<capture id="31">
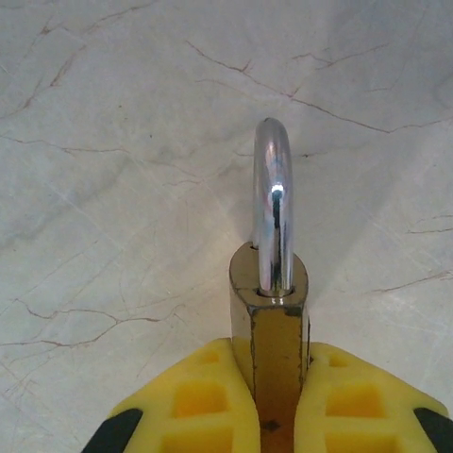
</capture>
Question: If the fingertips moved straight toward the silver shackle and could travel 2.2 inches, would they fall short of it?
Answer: no

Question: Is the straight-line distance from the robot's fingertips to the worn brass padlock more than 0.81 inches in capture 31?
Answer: yes

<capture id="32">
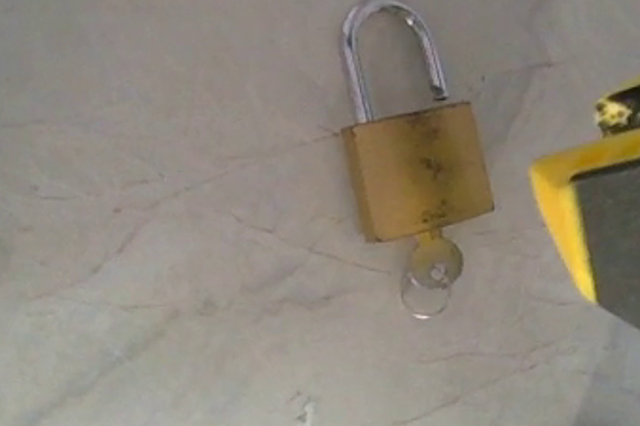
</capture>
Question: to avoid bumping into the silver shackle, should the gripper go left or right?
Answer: left

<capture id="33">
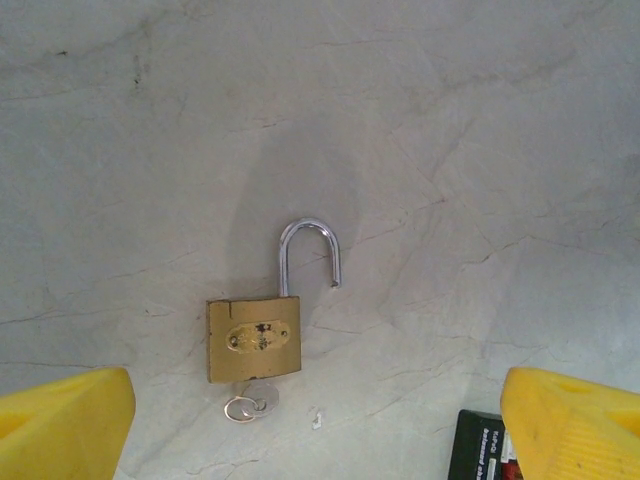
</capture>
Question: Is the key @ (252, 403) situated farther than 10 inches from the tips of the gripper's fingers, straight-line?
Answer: no

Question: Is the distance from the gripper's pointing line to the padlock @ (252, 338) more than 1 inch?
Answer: yes

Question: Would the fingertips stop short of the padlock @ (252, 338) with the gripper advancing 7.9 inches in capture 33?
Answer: no

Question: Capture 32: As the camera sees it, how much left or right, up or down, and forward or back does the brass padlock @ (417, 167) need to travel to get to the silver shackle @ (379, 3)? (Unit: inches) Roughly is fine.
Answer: left: 0; up: 2; forward: 1

